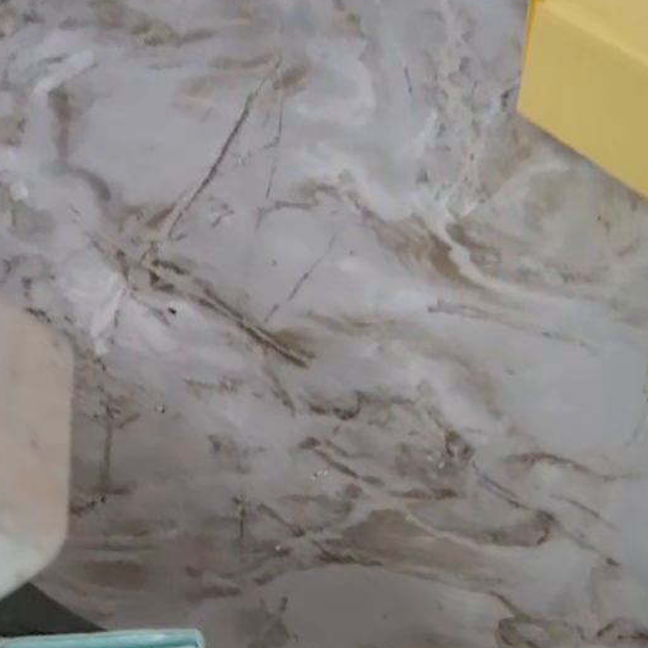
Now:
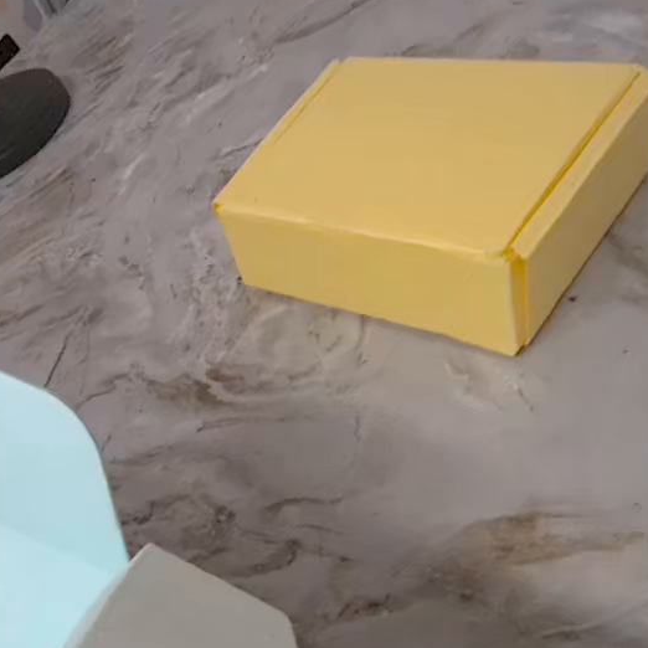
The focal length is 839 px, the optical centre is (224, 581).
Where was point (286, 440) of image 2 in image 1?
[550, 367]
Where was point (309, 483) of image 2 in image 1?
[576, 441]
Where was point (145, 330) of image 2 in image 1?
[365, 128]
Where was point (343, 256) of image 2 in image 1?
out of view
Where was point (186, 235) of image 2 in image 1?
out of view
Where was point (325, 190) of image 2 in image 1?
out of view
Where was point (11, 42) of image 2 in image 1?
out of view
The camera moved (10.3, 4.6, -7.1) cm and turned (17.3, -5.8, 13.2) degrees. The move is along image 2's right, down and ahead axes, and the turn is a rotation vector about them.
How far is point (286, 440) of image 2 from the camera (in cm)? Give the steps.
Same point in image 1: (550, 367)
Lens distortion: small, but non-square pixels can throw off triangulation
Depth by eye ≈ 34.8 cm
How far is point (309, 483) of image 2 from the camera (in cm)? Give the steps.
Same point in image 1: (576, 441)
Lens distortion: small, but non-square pixels can throw off triangulation
Depth by eye ≈ 33.0 cm
